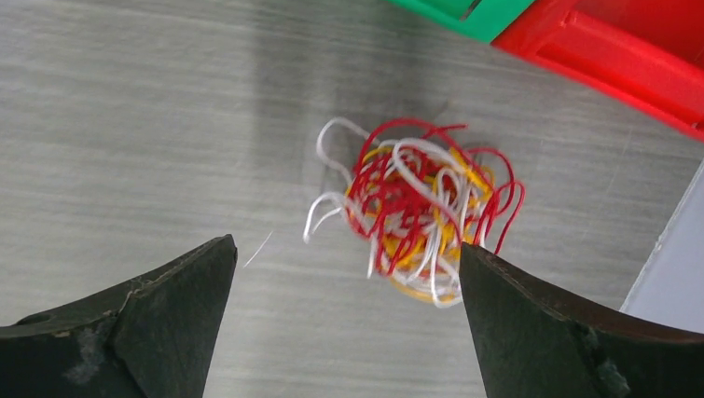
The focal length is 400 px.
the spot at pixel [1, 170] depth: 206 mm.
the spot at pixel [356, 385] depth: 282 mm.
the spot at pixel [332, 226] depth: 228 mm.
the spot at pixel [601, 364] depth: 65 mm.
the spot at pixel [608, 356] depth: 63 mm.
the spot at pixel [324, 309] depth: 253 mm.
